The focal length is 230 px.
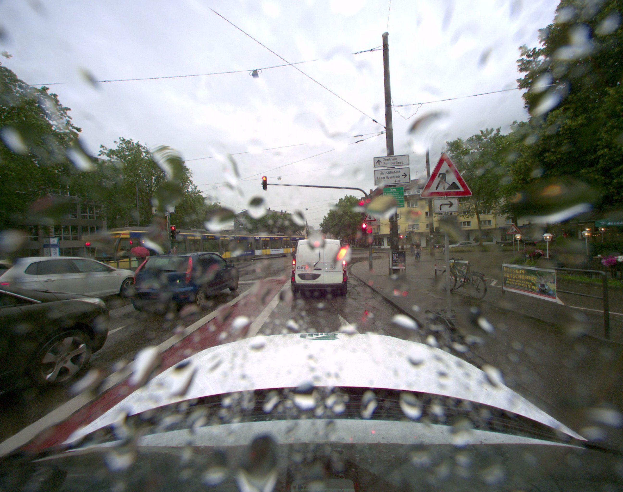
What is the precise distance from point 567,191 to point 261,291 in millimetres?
19880

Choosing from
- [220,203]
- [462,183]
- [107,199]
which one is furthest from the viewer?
[220,203]

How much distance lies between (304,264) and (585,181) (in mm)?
17932

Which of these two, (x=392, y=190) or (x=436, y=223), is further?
(x=436, y=223)

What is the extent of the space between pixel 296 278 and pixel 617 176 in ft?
54.5

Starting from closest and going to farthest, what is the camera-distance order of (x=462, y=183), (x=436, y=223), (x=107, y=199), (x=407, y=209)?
1. (x=462, y=183)
2. (x=407, y=209)
3. (x=107, y=199)
4. (x=436, y=223)

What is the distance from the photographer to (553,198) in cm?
1509

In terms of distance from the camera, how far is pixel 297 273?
6971 millimetres

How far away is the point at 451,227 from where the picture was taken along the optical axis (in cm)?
5170

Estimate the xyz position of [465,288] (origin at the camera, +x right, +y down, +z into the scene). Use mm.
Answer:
(4332, 1243, 6729)

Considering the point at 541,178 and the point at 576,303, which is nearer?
the point at 576,303

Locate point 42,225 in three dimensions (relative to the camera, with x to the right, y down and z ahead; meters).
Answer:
(-39.24, -2.71, 33.48)

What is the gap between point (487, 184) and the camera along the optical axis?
91.7 ft

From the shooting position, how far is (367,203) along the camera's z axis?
11978 mm

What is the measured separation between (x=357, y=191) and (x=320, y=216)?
18.8 ft

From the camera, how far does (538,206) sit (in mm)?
16102

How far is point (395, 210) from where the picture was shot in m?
11.6

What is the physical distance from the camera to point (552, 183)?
52.3ft

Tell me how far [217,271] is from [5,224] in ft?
158

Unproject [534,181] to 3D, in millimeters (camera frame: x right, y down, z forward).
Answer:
(15716, -4493, 16751)

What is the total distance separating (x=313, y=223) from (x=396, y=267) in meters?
6.40

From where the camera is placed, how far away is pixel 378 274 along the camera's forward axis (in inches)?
479

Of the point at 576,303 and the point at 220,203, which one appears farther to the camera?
the point at 220,203
